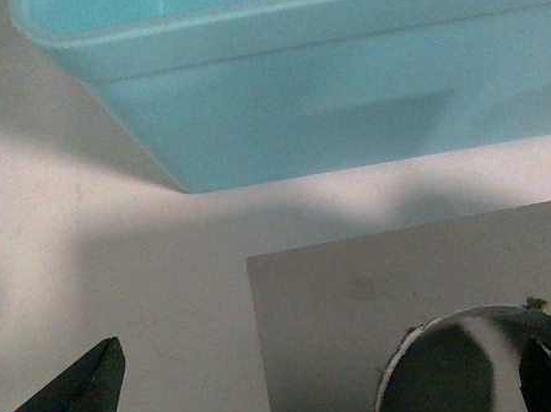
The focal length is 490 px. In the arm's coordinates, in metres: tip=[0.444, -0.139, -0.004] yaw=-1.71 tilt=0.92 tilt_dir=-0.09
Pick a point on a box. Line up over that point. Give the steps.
Box: pixel (255, 60)
Where the gripper would land: (310, 343)
Offset right in the image ≈ -0.011 m
Offset up in the image ≈ 0.060 m
Image right, in the arm's axes = (cos(yaw), sin(yaw)) = (cos(-1.71), sin(-1.71)) = (-0.139, -0.990)
Image up, in the arm's axes = (-sin(yaw), cos(yaw)) = (0.990, -0.139)
Move = offset right × image right + offset up × image up = -0.011 × (-0.139, -0.990) + 0.060 × (0.990, -0.139) = (0.061, 0.003) m
New position = tip + move = (0.444, -0.139) + (0.061, 0.003) = (0.505, -0.136) m
Distance to move = √(0.061² + 0.003²) = 0.061 m
Lined up to begin with (within 0.02 m)? 0.061 ≥ 0.02, so no
